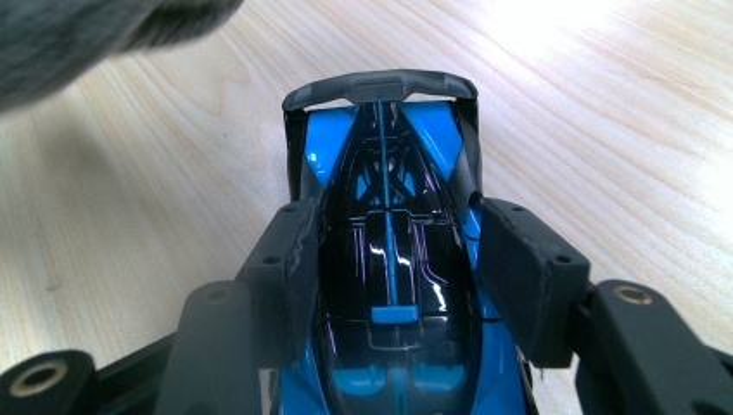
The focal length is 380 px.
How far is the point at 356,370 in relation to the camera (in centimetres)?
8.2

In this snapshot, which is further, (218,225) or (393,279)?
(218,225)

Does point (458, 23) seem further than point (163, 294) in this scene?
Yes

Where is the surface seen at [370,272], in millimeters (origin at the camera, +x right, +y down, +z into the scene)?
(1, 15, 87)

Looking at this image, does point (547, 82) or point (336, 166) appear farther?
point (547, 82)

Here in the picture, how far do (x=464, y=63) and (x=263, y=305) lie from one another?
162mm

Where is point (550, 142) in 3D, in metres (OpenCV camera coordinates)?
(0.078, -0.027, 0.158)

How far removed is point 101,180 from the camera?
0.532 feet

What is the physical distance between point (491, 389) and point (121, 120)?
194 mm

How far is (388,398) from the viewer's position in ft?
0.26

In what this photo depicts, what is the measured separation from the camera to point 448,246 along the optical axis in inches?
3.54

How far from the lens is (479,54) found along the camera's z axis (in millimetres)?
188

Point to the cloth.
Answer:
[85, 33]

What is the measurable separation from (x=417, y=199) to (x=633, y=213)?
0.10m

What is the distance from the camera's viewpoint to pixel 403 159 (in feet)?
0.34

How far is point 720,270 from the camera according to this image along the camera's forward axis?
0.416 ft

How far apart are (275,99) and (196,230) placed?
73 mm

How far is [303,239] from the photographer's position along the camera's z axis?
0.259 ft
